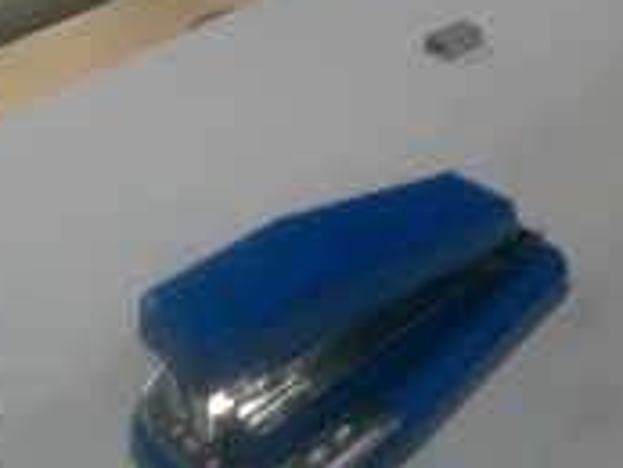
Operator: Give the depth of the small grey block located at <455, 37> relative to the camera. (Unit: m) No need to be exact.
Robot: 0.36 meters
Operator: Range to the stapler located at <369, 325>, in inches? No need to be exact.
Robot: 8 inches
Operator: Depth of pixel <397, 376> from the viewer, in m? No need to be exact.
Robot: 0.20 meters
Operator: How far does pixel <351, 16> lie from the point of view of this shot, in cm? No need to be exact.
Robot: 39 centimeters
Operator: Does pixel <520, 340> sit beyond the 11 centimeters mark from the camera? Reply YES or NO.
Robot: YES
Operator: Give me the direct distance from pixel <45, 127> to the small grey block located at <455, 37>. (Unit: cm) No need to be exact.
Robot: 18 centimeters
